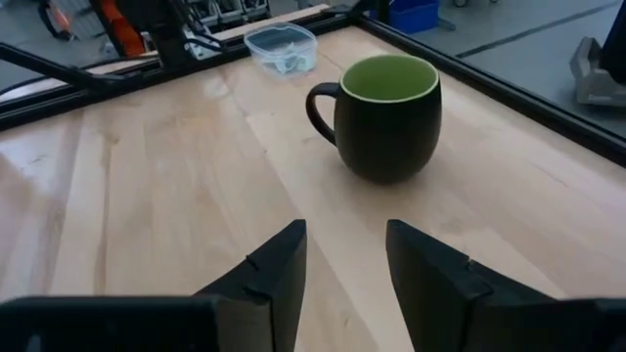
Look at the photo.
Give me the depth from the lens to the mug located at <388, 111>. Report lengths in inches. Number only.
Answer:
10.0
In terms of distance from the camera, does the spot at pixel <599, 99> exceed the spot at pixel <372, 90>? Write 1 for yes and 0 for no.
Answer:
1
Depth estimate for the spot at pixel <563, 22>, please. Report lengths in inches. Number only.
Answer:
94.1
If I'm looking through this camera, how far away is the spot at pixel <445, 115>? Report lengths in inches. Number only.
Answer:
15.8
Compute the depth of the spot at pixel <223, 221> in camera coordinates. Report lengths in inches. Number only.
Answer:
12.6
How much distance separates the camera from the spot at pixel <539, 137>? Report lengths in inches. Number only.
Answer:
13.8
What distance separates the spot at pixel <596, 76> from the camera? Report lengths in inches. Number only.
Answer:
63.0
